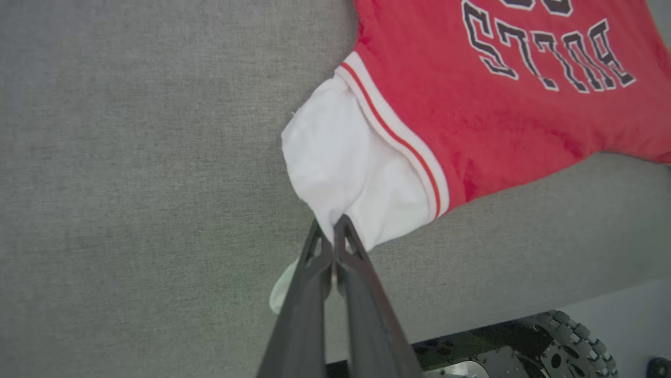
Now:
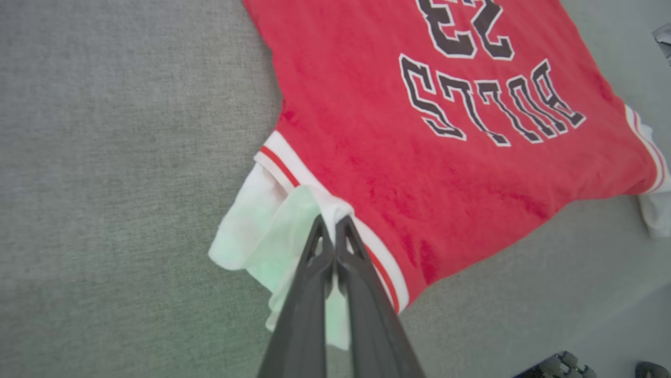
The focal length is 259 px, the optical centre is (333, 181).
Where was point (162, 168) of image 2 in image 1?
[258, 76]
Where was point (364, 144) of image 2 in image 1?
[424, 76]
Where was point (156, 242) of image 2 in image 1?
[251, 134]
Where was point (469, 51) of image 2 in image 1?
[528, 3]
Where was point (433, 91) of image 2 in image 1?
[490, 35]
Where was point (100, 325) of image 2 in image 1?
[206, 190]
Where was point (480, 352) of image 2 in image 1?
[501, 274]
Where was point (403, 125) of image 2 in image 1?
[461, 65]
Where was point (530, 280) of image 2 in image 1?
[557, 224]
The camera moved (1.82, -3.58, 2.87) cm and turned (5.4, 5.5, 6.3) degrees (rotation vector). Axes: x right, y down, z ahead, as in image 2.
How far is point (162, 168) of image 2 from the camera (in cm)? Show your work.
In image 1: (258, 76)
Lens distortion: small
With the camera's turn undone = (258, 76) rotated by (-5.4, -5.5, -6.3) degrees = (223, 110)
Disparity in x = 223 − 162 = 61 px
Pixels from centre = 223 − 333 = -110 px
Depth = (focal length × move right − pixels from centre × move ahead) ÷ disparity = (259 × 1.82 − (-110) × 2.87) ÷ 61 = (471.38 − (-315.7)) ÷ 61 = 787.08 ÷ 61 = 12.9 cm
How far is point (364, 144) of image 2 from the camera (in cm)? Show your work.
In image 1: (424, 76)
Lens distortion: small
With the camera's turn undone = (424, 76) rotated by (-5.4, -5.5, -6.3) degrees = (384, 98)
Disparity in y = 98 − 144 = -46 px
Pixels from centre = 98 − 181 = -83 px
Depth = (focal length × move down − pixels from centre × move ahead) ÷ disparity = (259 × (-3.58) − (-83) × 2.87) ÷ (-46) = (-927.22 − (-238.21)) ÷ (-46) = -689.01 ÷ (-46) = 15.0 cm
